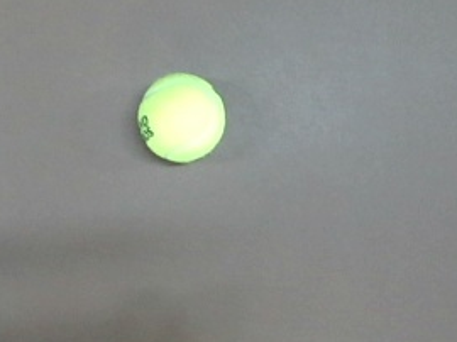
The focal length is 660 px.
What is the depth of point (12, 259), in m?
0.55
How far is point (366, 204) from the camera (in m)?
0.55
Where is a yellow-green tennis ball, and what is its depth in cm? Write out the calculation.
Pixel: (180, 115)
Edge pixels: (143, 98), (220, 137)
Span in the image = sqrt((220 - 143)^2 + (137 - 98)^2) = 86 px
True span ≈ 6.5 cm
Depth = focal length * true span / span in the image = 660 * 6.5 / 86 = 49.9 cm
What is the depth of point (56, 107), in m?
0.54
